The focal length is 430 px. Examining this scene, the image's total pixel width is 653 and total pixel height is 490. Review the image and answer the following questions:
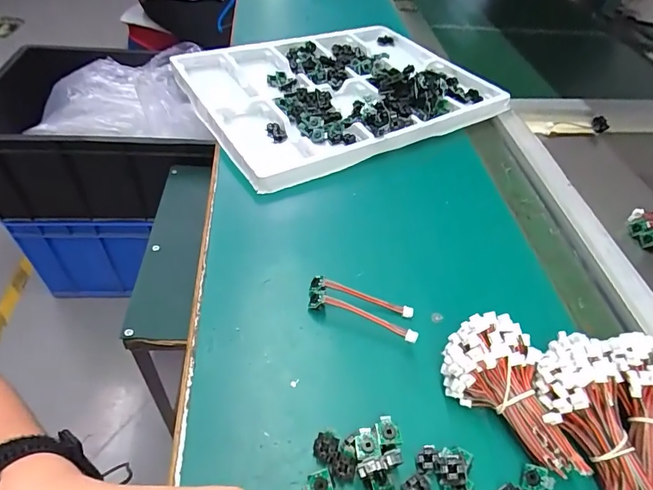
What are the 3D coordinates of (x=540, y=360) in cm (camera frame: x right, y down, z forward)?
(14.1, 7.6, 28.3)

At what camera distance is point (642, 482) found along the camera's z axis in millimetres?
256

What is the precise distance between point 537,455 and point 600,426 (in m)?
0.043

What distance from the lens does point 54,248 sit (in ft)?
3.466

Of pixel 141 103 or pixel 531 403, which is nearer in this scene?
pixel 531 403

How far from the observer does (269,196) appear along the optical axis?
0.437 metres

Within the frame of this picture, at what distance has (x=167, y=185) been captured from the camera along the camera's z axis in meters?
0.892

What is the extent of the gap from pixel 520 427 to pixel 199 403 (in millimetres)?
209

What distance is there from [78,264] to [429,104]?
3.212ft

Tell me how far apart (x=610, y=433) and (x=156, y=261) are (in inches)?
34.51

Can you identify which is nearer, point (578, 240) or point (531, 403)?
point (531, 403)

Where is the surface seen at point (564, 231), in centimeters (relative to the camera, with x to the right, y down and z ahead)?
(24.1, -1.4, 43.5)

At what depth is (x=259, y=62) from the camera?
25.15 inches

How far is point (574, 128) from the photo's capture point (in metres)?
0.583

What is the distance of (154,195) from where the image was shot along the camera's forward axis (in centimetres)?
93.6

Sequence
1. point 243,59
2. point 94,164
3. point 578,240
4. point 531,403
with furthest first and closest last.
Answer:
point 94,164 > point 243,59 > point 578,240 > point 531,403

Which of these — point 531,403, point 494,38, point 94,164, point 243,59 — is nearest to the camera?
point 531,403

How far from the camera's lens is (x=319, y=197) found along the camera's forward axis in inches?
17.77

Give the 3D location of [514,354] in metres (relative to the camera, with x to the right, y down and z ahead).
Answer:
(0.125, 0.073, 0.285)

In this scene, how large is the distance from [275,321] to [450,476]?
160mm

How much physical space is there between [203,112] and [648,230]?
490mm

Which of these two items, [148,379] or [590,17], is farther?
[590,17]

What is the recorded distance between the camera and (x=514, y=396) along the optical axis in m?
0.276
